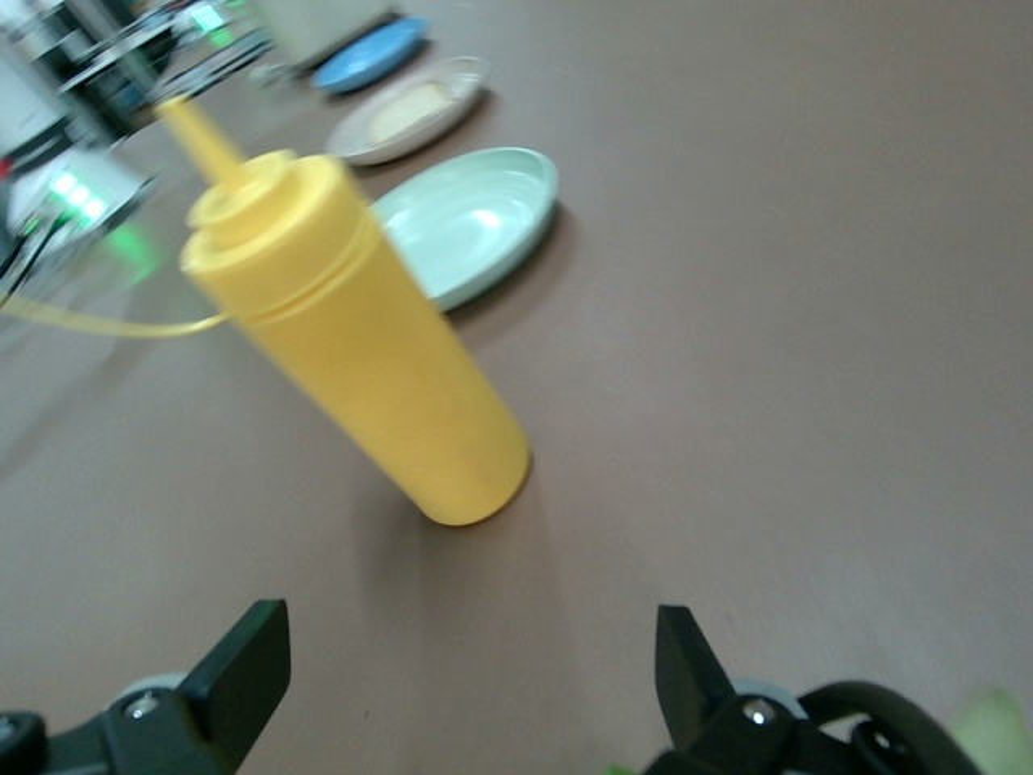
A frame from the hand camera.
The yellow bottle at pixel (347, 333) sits 8.6 inches from the camera.
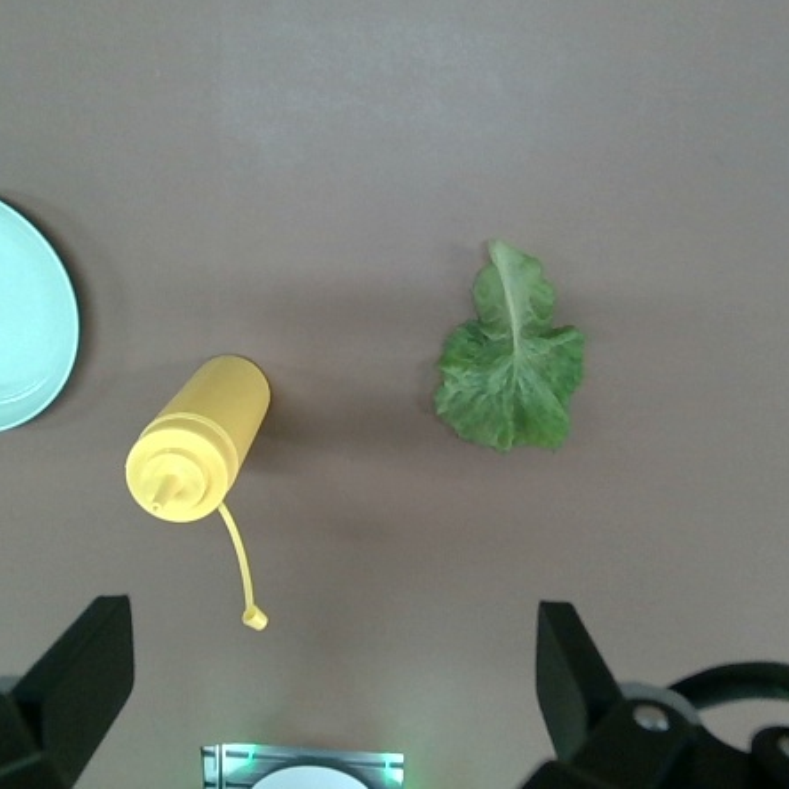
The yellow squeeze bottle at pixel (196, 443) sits 15.8 inches from the camera.
